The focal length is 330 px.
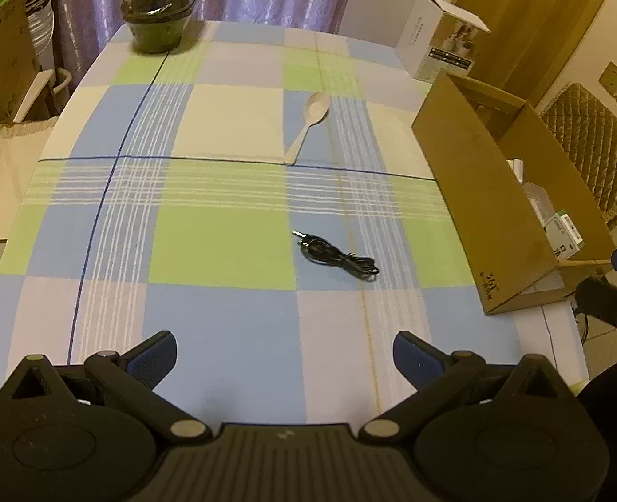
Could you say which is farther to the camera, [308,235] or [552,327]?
[552,327]

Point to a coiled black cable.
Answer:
[336, 258]

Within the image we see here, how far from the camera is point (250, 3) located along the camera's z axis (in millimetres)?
1202

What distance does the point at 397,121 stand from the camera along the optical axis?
523 mm

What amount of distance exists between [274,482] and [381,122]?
0.541 meters

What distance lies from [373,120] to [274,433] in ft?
1.720

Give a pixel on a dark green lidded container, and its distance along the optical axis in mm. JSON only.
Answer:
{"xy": [157, 15], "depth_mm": 403}

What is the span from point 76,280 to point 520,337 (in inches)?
20.68

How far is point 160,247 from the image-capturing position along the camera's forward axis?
315 mm

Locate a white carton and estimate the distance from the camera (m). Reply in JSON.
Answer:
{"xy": [440, 44], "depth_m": 0.550}

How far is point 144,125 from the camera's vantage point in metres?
0.392

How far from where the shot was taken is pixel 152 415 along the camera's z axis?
62mm

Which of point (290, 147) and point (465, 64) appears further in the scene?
point (465, 64)

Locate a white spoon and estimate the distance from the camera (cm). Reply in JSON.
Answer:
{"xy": [308, 124], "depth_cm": 45.9}

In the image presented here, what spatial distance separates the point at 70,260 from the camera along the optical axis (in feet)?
0.918

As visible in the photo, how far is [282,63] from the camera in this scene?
1.767 feet

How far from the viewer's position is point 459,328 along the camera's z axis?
349 mm

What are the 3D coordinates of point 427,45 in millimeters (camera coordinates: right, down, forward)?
(251, -419, 556)

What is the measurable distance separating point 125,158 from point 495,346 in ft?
1.677

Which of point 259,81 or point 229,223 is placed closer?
point 229,223

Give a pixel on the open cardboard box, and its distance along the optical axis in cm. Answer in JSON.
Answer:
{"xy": [500, 202], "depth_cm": 33.6}

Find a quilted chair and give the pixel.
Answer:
[589, 149]

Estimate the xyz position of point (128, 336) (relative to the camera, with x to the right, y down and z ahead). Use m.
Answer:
(-0.162, 0.078, 0.262)
